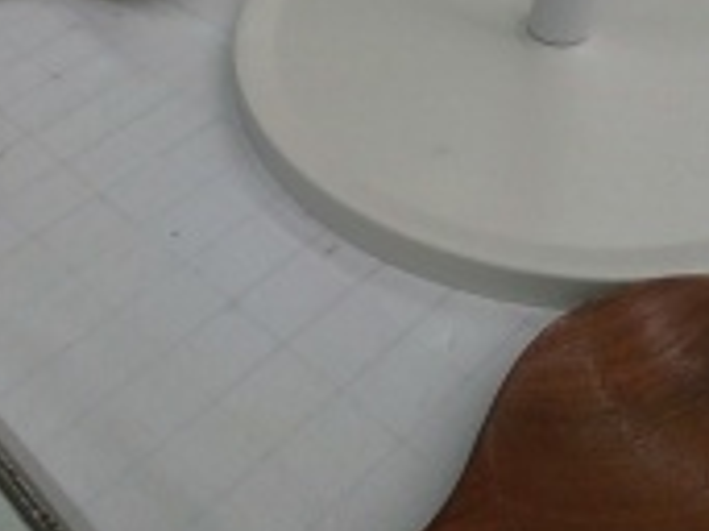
Pixel (557, 309) appears at a camera distance of 0.235 metres.
The estimated depth of pixel (624, 85) from the camera is 0.278 metres.
Depth comparison of pixel (619, 163) and the reddish-brown wooden spoon located at (611, 524): the farther is pixel (619, 163).
Between pixel (97, 474) and pixel (391, 213), the greater distance from the camera belongs to pixel (391, 213).
In camera coordinates, pixel (109, 512) has a depth of 0.196 metres.
